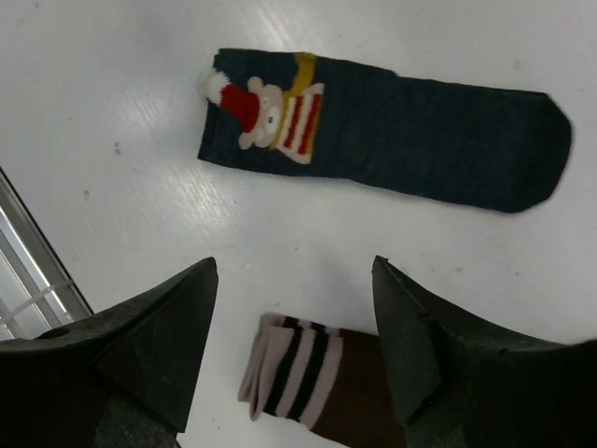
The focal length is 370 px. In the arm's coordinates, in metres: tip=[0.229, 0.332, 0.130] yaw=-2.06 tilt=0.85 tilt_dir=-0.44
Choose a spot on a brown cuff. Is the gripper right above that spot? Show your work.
Brown cuff: pixel (293, 377)
Going straight down, the gripper lands at: (309, 244)
Error right in the picture ≈ -0.011 m
Error up in the picture ≈ -0.095 m
Picture right, in the arm's axes = (cos(yaw), sin(yaw)) = (cos(-2.06), sin(-2.06)) = (-0.470, -0.883)
Picture up, in the arm's axes = (-sin(yaw), cos(yaw)) = (0.883, -0.470)
Move = error right · picture right + error up · picture up = -0.011 · (-0.470, -0.883) + (-0.095) · (0.883, -0.470) = (-0.079, 0.054) m
Goal = tip + move = (0.229, 0.332) + (-0.079, 0.054) = (0.150, 0.386) m
Distance to move = √((-0.079)² + 0.054²) = 0.096 m
Lined up (within 0.02 m)? 0.096 ≥ 0.02, so no
